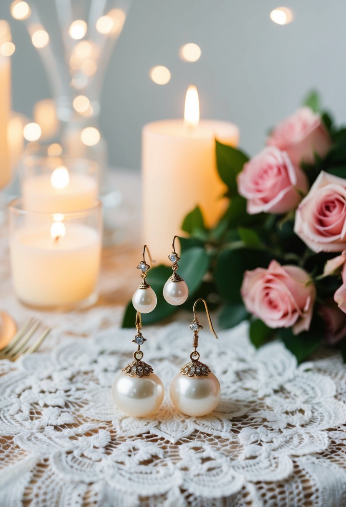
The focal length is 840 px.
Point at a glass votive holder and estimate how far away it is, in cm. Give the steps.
Location: (56, 256)
Edge pixels: (46, 212), (66, 310)
Size in pixels = sqrt((66 - 46)^2 + (310 - 212)^2) = 100 px
True size: about 6.8 cm
Depth = focal length * true size / size in pixels = 840 * 6.8 / 100 = 57.1 cm
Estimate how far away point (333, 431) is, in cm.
43.6
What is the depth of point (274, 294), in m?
0.495
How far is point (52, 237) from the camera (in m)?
0.572
